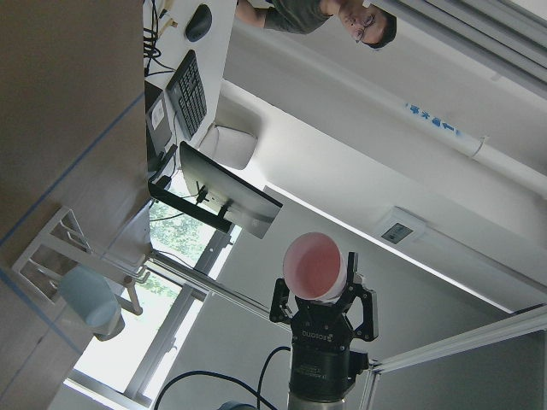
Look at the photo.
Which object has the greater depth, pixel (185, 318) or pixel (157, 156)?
Pixel (185, 318).

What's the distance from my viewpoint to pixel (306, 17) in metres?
1.83 m.

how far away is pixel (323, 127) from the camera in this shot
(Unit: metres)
2.38 m.

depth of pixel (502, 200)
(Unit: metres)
2.44 m.

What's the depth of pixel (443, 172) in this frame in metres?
2.42 m.

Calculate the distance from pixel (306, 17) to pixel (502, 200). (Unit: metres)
1.62 m.

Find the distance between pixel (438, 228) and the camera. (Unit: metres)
2.61 m.

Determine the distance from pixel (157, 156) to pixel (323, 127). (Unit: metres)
1.37 m.

